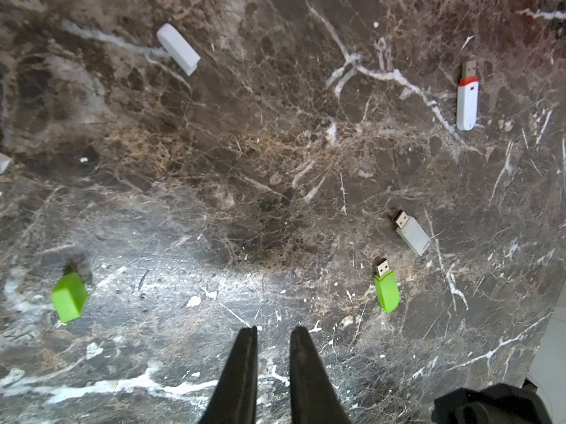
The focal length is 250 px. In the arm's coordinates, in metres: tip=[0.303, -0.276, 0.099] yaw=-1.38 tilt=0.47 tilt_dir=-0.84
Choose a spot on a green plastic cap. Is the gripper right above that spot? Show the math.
Green plastic cap: pixel (68, 296)
Where the gripper would land: (221, 248)
Gap right in the image ≈ -0.081 m
Gap up in the image ≈ -0.004 m
Image right, in the arm's axes = (cos(yaw), sin(yaw)) = (cos(-1.38), sin(-1.38)) = (0.190, -0.982)
Image up, in the arm's axes = (-sin(yaw), cos(yaw)) = (0.982, 0.190)
Move = gap right * image right + gap up * image up = -0.081 * (0.190, -0.982) + (-0.004) * (0.982, 0.190) = (-0.019, 0.079) m
Target = tip + move = (0.303, -0.276) + (-0.019, 0.079) = (0.284, -0.197) m
Length of the move = sqrt((-0.019)^2 + 0.079^2) = 0.081 m
Lined up (within 0.02 m)? 0.081 >= 0.02, so no
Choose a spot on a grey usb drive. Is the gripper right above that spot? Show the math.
Grey usb drive: pixel (414, 234)
Where the gripper would land: (221, 248)
Gap right in the image ≈ 0.177 m
Gap up in the image ≈ -0.016 m, ignoring height (the point only appears above the landing spot because of the viewpoint)
Image right, in the arm's axes = (cos(yaw), sin(yaw)) = (cos(-1.38), sin(-1.38)) = (0.190, -0.982)
Image up, in the arm's axes = (-sin(yaw), cos(yaw)) = (0.982, 0.190)
Move = gap right * image right + gap up * image up = 0.177 * (0.190, -0.982) + (-0.016) * (0.982, 0.190) = (0.018, -0.177) m
Target = tip + move = (0.303, -0.276) + (0.018, -0.177) = (0.321, -0.453) m
Length of the move = sqrt(0.018^2 + (-0.177)^2) = 0.178 m
Lined up (within 0.02 m)? 0.178 >= 0.02, so no
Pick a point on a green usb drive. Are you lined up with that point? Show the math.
Green usb drive: pixel (386, 290)
Where the gripper would land: (221, 248)
Gap right in the image ≈ 0.150 m
Gap up in the image ≈ -0.065 m
Image right, in the arm's axes = (cos(yaw), sin(yaw)) = (cos(-1.38), sin(-1.38)) = (0.190, -0.982)
Image up, in the arm's axes = (-sin(yaw), cos(yaw)) = (0.982, 0.190)
Move = gap right * image right + gap up * image up = 0.150 * (0.190, -0.982) + (-0.065) * (0.982, 0.190) = (-0.035, -0.160) m
Target = tip + move = (0.303, -0.276) + (-0.035, -0.160) = (0.268, -0.436) m
Length of the move = sqrt((-0.035)^2 + (-0.160)^2) = 0.164 m
Lined up (within 0.02 m)? 0.164 >= 0.02, so no
